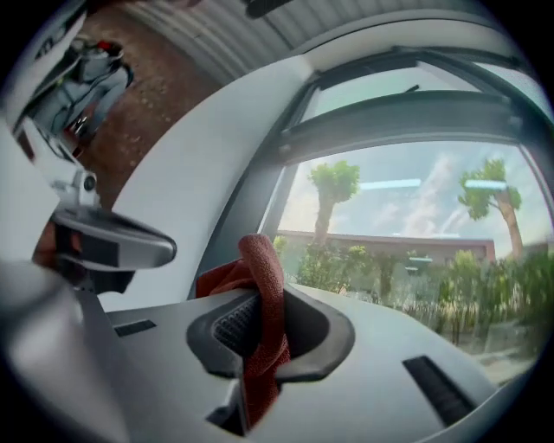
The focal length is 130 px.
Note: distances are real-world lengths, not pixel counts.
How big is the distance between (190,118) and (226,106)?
0.148 m

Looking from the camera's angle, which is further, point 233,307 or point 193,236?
point 193,236

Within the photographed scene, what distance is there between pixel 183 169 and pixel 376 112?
0.549 meters

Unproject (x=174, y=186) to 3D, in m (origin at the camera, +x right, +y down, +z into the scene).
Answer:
(-0.255, -0.080, 0.276)

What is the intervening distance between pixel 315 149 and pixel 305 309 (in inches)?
19.45

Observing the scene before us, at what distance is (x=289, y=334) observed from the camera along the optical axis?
81 millimetres

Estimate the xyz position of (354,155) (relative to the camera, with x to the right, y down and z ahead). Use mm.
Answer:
(263, -212, 379)

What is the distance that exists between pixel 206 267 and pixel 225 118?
18.63 inches

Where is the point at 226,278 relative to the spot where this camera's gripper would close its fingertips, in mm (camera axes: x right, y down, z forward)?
(-38, 1, 1)

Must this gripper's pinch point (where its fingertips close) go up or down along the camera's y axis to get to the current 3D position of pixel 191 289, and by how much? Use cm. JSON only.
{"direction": "down", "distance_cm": 14.0}

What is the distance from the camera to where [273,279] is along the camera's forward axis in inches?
3.62

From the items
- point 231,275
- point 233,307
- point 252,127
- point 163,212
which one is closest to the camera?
point 233,307

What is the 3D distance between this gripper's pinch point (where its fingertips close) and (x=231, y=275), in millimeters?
33

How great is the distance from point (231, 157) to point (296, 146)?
246 millimetres

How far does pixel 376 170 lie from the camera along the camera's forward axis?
32.2 centimetres

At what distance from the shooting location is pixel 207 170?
33.8 centimetres

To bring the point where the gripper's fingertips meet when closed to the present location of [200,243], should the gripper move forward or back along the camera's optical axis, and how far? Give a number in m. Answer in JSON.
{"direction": "forward", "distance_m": 0.221}

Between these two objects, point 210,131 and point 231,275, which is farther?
point 210,131

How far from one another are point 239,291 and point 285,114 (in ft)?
2.490

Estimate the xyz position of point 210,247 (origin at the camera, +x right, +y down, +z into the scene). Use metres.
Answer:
(-0.178, 0.079, 0.330)

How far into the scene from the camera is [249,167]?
430mm

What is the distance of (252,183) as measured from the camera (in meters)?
0.420

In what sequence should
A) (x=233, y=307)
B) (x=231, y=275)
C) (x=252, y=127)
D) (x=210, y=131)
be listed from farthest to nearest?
(x=252, y=127)
(x=210, y=131)
(x=231, y=275)
(x=233, y=307)

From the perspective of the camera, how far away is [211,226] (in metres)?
0.352

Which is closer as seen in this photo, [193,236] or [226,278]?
[226,278]

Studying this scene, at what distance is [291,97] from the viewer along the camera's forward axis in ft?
2.113

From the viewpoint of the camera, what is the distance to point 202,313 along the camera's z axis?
5.3 cm
